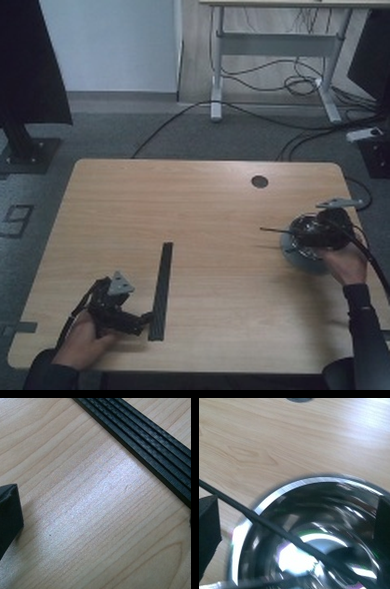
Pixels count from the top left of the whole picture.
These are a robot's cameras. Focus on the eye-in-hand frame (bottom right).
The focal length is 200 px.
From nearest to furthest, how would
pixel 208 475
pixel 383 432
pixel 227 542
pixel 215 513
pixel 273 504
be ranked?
pixel 215 513 < pixel 273 504 < pixel 227 542 < pixel 208 475 < pixel 383 432

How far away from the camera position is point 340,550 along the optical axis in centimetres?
16.5

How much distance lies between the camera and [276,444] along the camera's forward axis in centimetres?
23.8

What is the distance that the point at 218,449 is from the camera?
0.225 m

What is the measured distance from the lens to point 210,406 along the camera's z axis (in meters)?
0.262

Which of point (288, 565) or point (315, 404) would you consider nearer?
point (288, 565)

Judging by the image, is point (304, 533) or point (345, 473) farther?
point (345, 473)

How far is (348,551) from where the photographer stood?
0.541 ft

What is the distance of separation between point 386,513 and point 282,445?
0.554 ft

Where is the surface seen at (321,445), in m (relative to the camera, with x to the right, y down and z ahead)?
(0.031, -0.056, 0.243)

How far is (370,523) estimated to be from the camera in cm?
16.4

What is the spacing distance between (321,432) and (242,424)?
0.326ft

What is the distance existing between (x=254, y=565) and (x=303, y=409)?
0.218 meters

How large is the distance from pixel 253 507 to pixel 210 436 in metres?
0.143

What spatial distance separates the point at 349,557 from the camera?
0.161 meters

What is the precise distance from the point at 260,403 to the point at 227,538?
192mm

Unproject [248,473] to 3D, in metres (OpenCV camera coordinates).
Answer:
(-0.049, -0.022, 0.213)

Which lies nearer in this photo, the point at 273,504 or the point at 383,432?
the point at 273,504

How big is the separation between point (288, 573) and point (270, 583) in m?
0.023

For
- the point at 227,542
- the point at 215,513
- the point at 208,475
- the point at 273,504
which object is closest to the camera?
the point at 215,513

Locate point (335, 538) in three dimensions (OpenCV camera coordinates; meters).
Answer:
(0.034, 0.038, 0.173)

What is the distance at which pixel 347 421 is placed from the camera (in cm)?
27.0

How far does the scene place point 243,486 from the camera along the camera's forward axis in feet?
0.665
